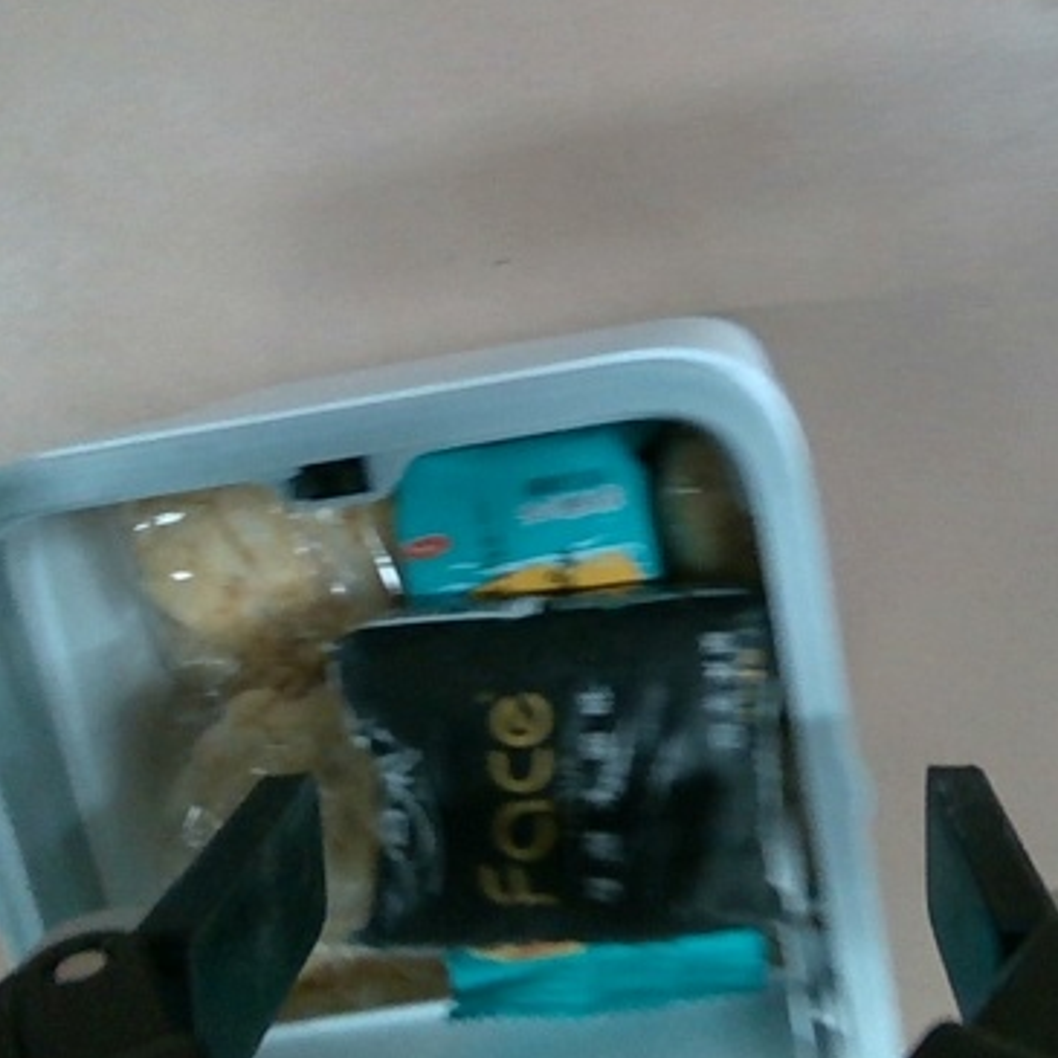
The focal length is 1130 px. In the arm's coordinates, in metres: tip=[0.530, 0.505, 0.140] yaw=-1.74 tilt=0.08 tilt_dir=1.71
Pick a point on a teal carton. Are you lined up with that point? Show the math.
Teal carton: at (526, 517)
Where the gripper would land: (644, 728)
Offset right in the image ≈ -0.024 m
Offset up in the image ≈ 0.029 m
Image right, in the arm's axes = (cos(yaw), sin(yaw)) = (cos(-1.74), sin(-1.74)) = (-0.168, -0.986)
Image up, in the arm's axes = (-sin(yaw), cos(yaw)) = (0.986, -0.168)
Move = offset right × image right + offset up × image up = -0.024 × (-0.168, -0.986) + 0.029 × (0.986, -0.168) = (0.033, 0.019) m
New position = tip + move = (0.530, 0.505) + (0.033, 0.019) = (0.563, 0.524) m
Length of the move = √(0.033² + 0.019²) = 0.038 m
Lined up (within 0.02 m)? 0.038 ≥ 0.02, so no
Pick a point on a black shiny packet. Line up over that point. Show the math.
Black shiny packet: at (563, 778)
Where the gripper would land: (644, 728)
Offset right in the image ≈ -0.014 m
Offset up in the image ≈ -0.009 m
Image right, in the arm's axes = (cos(yaw), sin(yaw)) = (cos(-1.74), sin(-1.74)) = (-0.168, -0.986)
Image up, in the arm's axes = (-sin(yaw), cos(yaw)) = (0.986, -0.168)
Move = offset right × image right + offset up × image up = -0.014 × (-0.168, -0.986) + (-0.009) × (0.986, -0.168) = (-0.007, 0.015) m
New position = tip + move = (0.530, 0.505) + (-0.007, 0.015) = (0.523, 0.520) m
Length of the move = √((-0.007)² + 0.015²) = 0.017 m
Lined up before moving (within 0.02 m)? 0.017 < 0.02, so yes
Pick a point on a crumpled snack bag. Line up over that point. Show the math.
Crumpled snack bag: at (244, 630)
Where the gripper would land: (644, 728)
Offset right in the image ≈ -0.083 m
Offset up in the image ≈ 0.005 m
Image right, in the arm's axes = (cos(yaw), sin(yaw)) = (cos(-1.74), sin(-1.74)) = (-0.168, -0.986)
Image up, in the arm's axes = (-sin(yaw), cos(yaw)) = (0.986, -0.168)
Move = offset right × image right + offset up × image up = -0.083 × (-0.168, -0.986) + 0.005 × (0.986, -0.168) = (0.019, 0.081) m
New position = tip + move = (0.530, 0.505) + (0.019, 0.081) = (0.549, 0.586) m
Length of the move = √(0.019² + 0.081²) = 0.083 m
Lined up before moving (within 0.02 m)? 0.083 ≥ 0.02, so no
